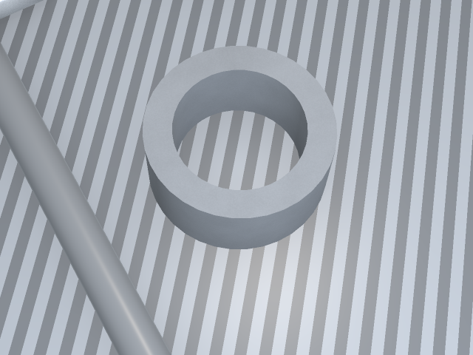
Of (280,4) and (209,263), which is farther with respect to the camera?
(280,4)

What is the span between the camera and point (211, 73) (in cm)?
50.9

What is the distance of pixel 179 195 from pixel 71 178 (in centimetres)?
7.3

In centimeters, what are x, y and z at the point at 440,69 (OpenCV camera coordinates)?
(13.1, -7.0, 57.0)

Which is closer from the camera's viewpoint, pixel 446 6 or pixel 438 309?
pixel 438 309

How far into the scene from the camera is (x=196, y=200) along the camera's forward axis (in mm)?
476

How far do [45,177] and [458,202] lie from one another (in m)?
0.244

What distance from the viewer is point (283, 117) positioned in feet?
1.767

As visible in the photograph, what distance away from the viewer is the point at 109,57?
0.568 metres

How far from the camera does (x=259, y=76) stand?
51.4cm

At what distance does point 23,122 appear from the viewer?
51.8 centimetres

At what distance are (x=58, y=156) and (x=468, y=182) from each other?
246mm

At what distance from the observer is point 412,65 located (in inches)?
22.48

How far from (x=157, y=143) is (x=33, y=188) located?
0.080m

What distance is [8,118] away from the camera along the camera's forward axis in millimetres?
521

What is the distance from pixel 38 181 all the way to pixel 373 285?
0.201 meters

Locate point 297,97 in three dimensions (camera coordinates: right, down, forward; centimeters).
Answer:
(3.5, -4.5, 50.4)

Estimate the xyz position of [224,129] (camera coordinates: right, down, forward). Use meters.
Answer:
(-0.008, -0.030, 0.548)

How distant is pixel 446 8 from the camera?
590mm
